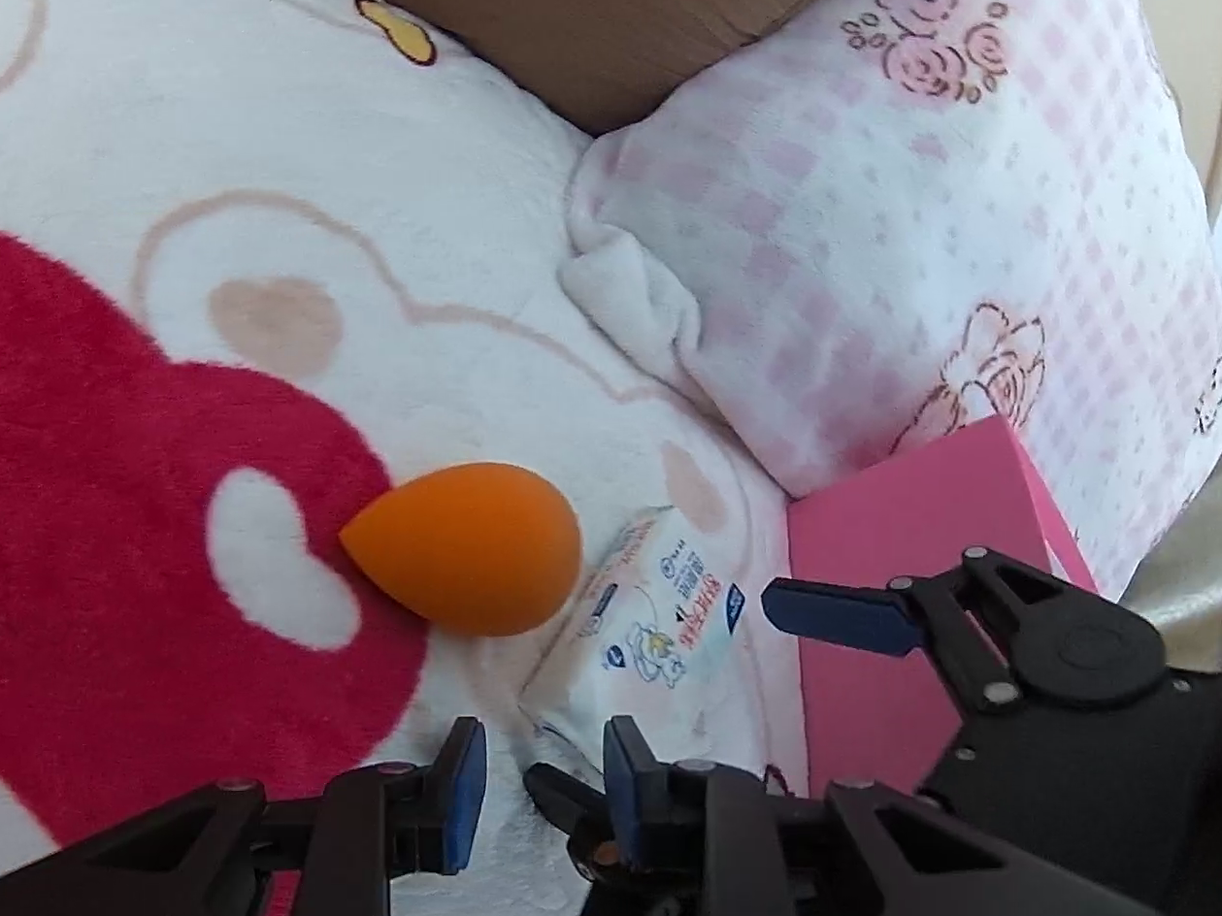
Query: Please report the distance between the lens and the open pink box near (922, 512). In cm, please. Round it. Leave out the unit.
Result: 26
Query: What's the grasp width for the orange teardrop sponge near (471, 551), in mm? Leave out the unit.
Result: 44
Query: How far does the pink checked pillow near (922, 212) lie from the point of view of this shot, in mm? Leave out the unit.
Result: 242
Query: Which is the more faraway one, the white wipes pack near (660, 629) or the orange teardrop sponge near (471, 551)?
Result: white wipes pack
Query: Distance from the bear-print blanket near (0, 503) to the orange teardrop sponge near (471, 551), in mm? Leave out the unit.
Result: 97
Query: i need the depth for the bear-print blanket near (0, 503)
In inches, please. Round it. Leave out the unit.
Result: 4
